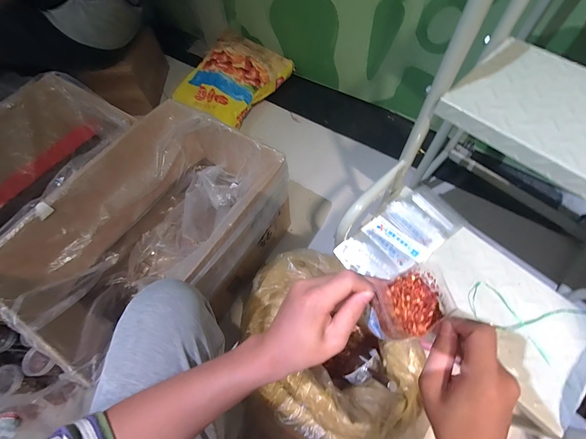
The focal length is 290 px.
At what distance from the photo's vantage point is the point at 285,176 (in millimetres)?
638

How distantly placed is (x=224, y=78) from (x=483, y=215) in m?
1.03

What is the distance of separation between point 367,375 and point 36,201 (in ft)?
2.48

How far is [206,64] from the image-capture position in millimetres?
1119

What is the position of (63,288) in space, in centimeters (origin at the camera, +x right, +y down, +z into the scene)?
(-45.7, 13.7, 56.9)

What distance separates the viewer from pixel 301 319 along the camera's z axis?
26.6 centimetres

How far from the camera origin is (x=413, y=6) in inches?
32.41

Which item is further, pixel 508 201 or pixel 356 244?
pixel 508 201

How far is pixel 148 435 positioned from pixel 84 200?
540 millimetres

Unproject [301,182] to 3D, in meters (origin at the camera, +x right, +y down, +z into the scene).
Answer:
(0.030, -0.124, 0.965)

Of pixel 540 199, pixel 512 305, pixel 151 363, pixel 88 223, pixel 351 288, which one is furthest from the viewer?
pixel 540 199

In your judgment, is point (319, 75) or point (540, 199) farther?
point (319, 75)

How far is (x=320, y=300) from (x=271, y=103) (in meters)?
1.07

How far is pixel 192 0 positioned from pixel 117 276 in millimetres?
1207

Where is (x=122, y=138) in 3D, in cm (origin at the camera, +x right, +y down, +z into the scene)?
(-39.1, -18.5, 65.4)

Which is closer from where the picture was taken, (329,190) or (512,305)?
(512,305)

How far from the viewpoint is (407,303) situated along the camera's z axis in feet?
0.91

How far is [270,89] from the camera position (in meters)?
1.14

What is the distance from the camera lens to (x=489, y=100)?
0.41 meters

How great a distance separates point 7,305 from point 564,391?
3.104ft

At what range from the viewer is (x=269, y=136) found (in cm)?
106.4

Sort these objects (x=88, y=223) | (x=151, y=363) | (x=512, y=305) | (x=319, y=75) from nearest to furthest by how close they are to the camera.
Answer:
(x=151, y=363)
(x=512, y=305)
(x=88, y=223)
(x=319, y=75)

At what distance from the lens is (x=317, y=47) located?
1.08 m
